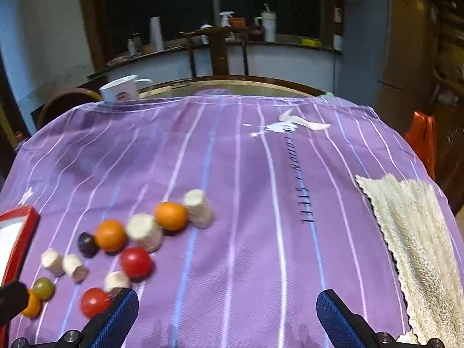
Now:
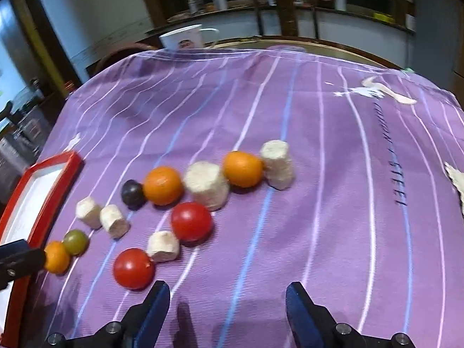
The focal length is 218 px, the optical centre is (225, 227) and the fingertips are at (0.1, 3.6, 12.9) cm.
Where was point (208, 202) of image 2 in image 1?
[147, 246]
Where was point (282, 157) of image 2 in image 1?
[199, 203]
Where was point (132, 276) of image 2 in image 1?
[96, 310]
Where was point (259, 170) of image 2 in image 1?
[183, 215]
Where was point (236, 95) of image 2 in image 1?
[165, 148]
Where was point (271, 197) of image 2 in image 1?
[196, 235]
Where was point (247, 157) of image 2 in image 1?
[173, 206]
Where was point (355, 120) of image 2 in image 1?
[266, 158]
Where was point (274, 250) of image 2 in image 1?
[201, 276]
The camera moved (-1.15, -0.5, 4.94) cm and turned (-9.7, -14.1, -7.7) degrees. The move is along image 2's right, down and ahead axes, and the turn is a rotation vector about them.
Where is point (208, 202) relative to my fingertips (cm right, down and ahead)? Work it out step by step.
Same point in image 1: (147, 246)
Lens distortion: small
With the camera's turn undone = (147, 246) rotated by (9.7, 14.1, 7.7) degrees = (204, 202)
Disparity in x = 204 - 208 = -4 px, too small to triangulate
Depth by eye ~ 17.5 cm
Right of the camera = (x - centre x) * depth / focal length = (208 - 225) * 17.5 / 218 = -1.4 cm
Down from the camera = (y - centre y) * depth / focal length = (202 - 227) * 17.5 / 218 = -2.0 cm
From the fingertips = (right, down, depth) - fingertips = (-1.4, -2.0, 17.5) - (0.1, 3.6, 12.9) = (-1.5, -5.6, 4.6) cm
Between the fingers? no
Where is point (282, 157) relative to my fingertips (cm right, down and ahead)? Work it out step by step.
Same point in image 1: (199, 203)
Lens distortion: too large to triangulate
Depth by eye ~ 15.9 cm
Right of the camera ~ 4.4 cm
Down from the camera ~ -5.5 cm
From the fingertips = (right, down, depth) - fingertips = (4.4, -5.5, 15.9) - (0.1, 3.6, 12.9) = (4.3, -9.1, 3.0) cm
Between the fingers? no
